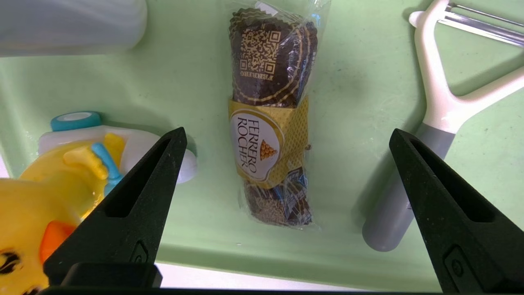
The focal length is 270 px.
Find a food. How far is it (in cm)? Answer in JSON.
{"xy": [273, 40], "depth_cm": 11.0}
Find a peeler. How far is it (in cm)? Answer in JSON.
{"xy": [452, 109], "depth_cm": 13.5}
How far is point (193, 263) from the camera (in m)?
0.204
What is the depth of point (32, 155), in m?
0.186
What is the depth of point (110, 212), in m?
0.074
